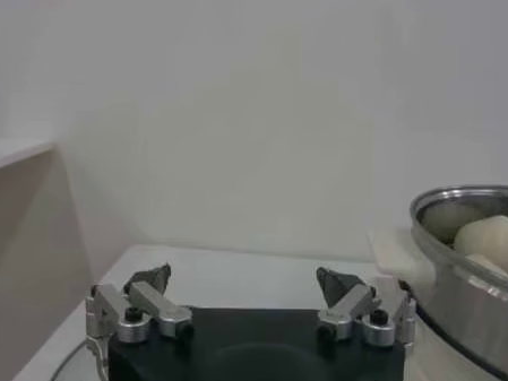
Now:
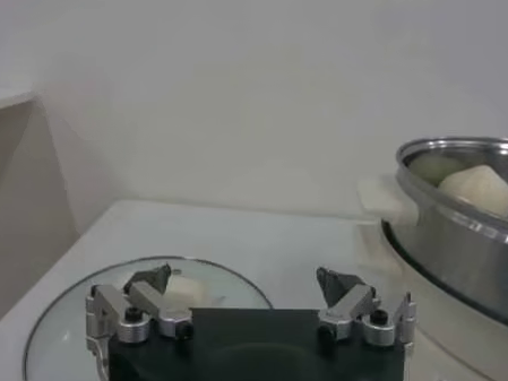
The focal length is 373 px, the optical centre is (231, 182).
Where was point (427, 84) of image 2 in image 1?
[438, 127]
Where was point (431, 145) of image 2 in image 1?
[445, 195]
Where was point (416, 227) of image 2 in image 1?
[434, 288]
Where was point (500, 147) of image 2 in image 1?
out of view
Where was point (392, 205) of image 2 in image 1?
[407, 263]
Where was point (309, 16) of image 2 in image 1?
[317, 65]
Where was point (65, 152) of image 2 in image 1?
[81, 198]
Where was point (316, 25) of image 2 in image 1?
[324, 74]
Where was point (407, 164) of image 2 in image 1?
[421, 218]
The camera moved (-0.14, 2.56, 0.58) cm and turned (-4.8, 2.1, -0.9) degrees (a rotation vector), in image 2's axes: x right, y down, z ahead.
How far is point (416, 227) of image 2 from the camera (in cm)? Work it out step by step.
Same point in image 1: (434, 288)
Lens distortion: small
Without the rotation = (434, 288) rotated by (4.8, -2.1, 0.9) degrees = (411, 256)
Shift in y = 256 − 227 = 29 px
Pixels from centre = 256 − 182 = 74 px
Depth = (focal length × move down − pixels from centre × move ahead) / shift = (373 × 2.56 − 74 × 0.58) / 29 = (954.88 − 42.92) / 29 = 911.96 / 29 = 31.4 cm
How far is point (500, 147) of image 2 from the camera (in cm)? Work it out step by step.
Same point in image 1: out of view, so can't triangulate
Depth ≈ 42.9 cm
